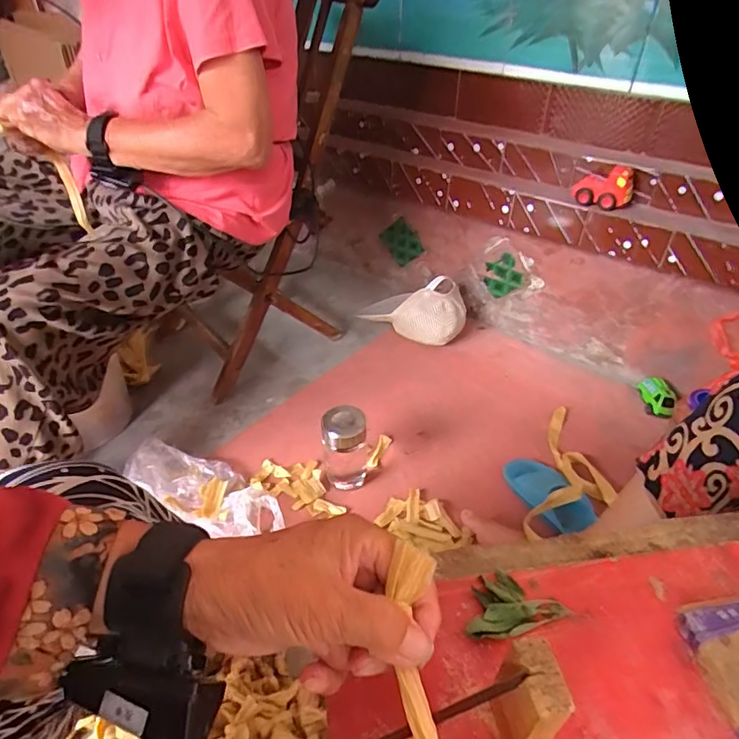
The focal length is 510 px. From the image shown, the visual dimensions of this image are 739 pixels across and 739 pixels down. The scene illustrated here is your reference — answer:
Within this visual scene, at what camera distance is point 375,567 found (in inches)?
10.17

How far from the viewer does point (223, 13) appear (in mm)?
609

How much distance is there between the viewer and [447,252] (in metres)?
1.235

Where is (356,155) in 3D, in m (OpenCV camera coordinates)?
(-0.032, -0.508, 1.214)

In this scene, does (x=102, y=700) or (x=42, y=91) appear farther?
(x=42, y=91)

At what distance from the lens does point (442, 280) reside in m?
1.219

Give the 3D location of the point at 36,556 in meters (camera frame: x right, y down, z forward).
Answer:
(-0.149, 0.084, 0.228)

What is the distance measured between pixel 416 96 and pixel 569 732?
1.198 metres

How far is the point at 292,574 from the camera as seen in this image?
0.764 ft

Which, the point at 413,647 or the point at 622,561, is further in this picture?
the point at 622,561

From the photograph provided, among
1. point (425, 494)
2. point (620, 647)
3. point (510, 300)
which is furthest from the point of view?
point (510, 300)

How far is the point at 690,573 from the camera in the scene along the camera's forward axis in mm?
346

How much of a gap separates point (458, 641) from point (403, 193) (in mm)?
1062

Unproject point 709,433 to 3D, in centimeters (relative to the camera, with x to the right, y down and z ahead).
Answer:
(42.3, 8.0, 63.5)

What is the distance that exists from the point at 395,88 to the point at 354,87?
3.80 inches

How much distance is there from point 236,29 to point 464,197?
0.625m

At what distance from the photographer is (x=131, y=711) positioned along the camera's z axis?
23.3cm

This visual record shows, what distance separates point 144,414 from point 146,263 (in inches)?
18.65

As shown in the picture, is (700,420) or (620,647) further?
(700,420)

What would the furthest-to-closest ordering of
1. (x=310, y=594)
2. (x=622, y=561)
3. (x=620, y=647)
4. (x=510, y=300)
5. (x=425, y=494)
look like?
(x=510, y=300) → (x=425, y=494) → (x=622, y=561) → (x=620, y=647) → (x=310, y=594)

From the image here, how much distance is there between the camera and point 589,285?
1.099 m

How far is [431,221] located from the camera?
4.143 ft

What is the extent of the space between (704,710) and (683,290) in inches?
35.29
